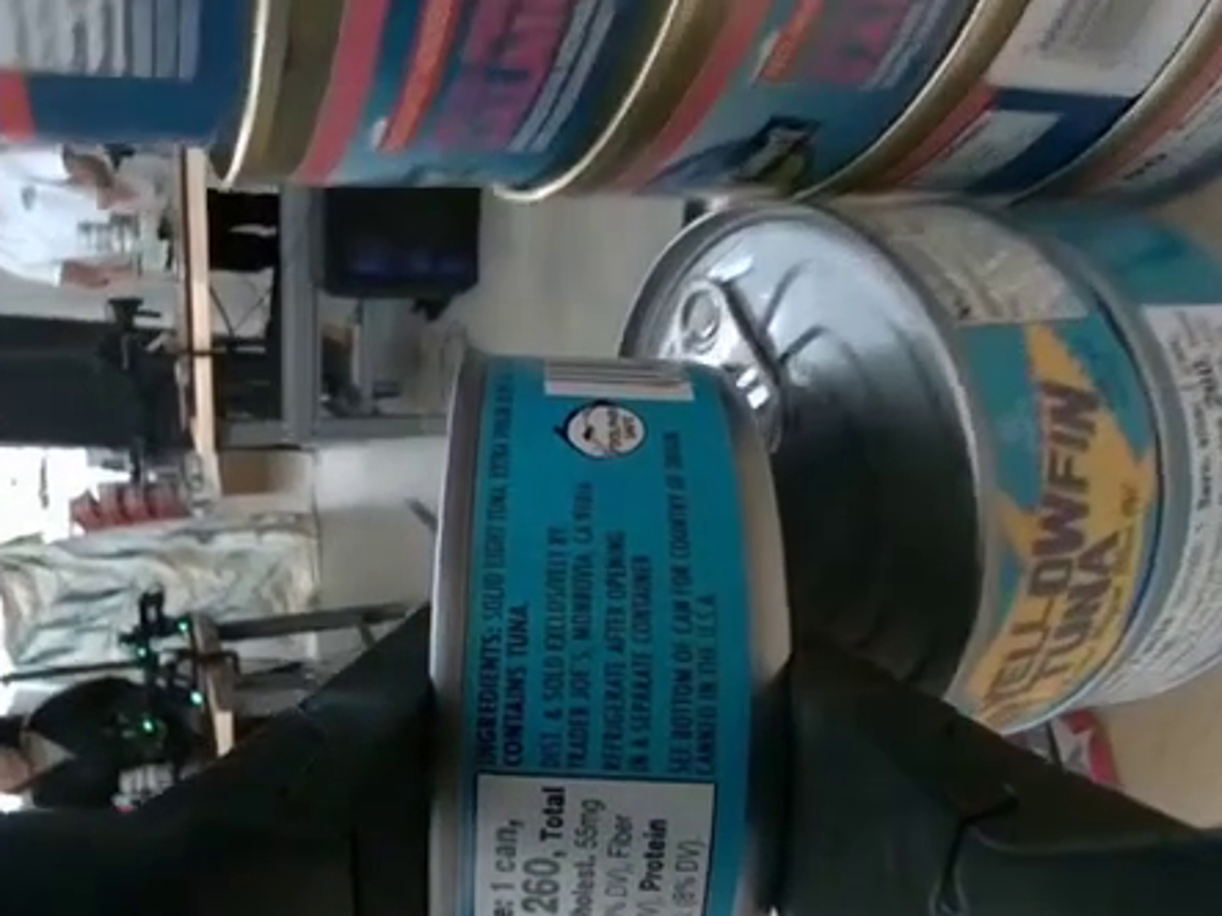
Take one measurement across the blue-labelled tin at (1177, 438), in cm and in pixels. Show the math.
Physical span ≈ 6.4 cm
Opposite edges: (1149, 220), (1208, 666)
Span in pixels = √((1208 − 1149)² + (666 − 220)²) = 450 px
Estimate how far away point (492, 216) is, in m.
2.666
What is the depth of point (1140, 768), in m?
0.172
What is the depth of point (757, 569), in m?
0.087
